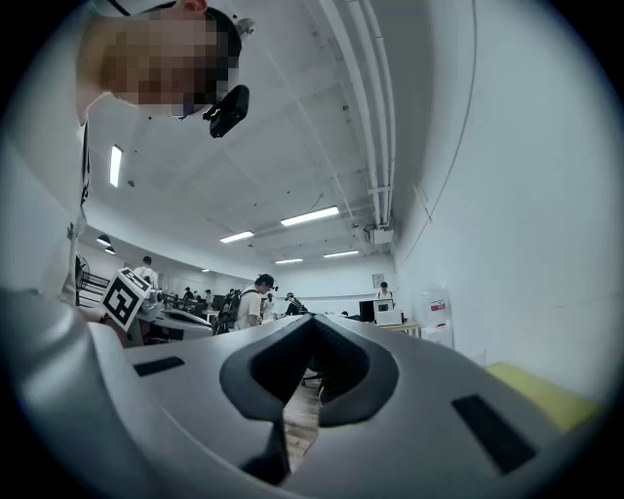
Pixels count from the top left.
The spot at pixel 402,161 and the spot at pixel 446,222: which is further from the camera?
spot at pixel 402,161
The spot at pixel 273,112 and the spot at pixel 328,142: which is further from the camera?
spot at pixel 328,142
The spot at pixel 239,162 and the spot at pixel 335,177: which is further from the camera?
spot at pixel 239,162
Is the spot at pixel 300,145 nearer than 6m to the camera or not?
yes
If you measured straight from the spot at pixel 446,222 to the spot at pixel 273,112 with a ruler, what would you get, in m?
2.85
